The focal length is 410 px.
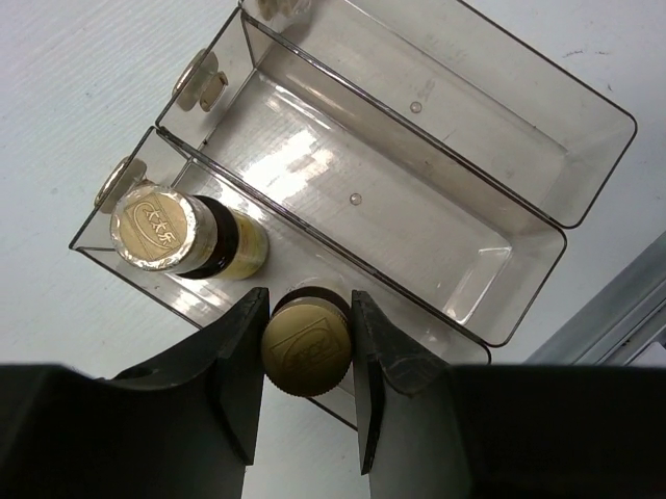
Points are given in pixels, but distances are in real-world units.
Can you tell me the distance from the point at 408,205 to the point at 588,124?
12.9cm

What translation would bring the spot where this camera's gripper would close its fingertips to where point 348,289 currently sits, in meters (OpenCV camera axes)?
(0.021, 0.008, 0.133)

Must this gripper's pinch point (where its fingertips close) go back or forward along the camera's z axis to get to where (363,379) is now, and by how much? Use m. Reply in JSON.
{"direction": "back", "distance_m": 0.046}

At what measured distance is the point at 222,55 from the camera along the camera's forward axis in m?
0.239

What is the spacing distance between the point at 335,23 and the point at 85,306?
26.3 cm

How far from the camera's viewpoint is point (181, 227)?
0.129m

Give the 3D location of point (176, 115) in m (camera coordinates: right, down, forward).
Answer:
(-0.085, -0.078, 0.231)

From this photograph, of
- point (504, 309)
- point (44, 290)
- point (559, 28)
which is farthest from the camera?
point (559, 28)

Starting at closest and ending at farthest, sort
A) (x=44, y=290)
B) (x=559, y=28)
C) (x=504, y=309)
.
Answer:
(x=504, y=309) → (x=44, y=290) → (x=559, y=28)

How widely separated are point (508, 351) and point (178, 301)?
233 mm

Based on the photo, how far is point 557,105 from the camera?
27.3 cm

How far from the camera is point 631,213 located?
0.963 feet

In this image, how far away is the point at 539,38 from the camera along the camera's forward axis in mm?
295

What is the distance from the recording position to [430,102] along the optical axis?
0.290 m

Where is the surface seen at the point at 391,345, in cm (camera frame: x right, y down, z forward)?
(1.5, 2.1, 9.1)

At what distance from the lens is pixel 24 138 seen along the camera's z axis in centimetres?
27.8

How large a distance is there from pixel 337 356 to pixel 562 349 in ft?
0.795

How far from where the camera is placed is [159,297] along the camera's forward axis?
0.755 ft

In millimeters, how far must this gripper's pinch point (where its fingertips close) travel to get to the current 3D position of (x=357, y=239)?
141

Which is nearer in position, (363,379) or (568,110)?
(363,379)

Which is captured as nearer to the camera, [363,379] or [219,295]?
[363,379]

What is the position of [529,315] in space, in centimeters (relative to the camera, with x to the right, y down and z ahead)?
(14.5, 4.4, 28.9)

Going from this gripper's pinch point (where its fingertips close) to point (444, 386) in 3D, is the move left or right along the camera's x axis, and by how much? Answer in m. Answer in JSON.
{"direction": "right", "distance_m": 0.017}

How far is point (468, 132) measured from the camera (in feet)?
0.953

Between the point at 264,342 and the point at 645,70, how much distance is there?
1.141ft

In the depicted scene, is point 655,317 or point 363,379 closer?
point 363,379

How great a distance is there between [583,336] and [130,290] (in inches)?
12.69
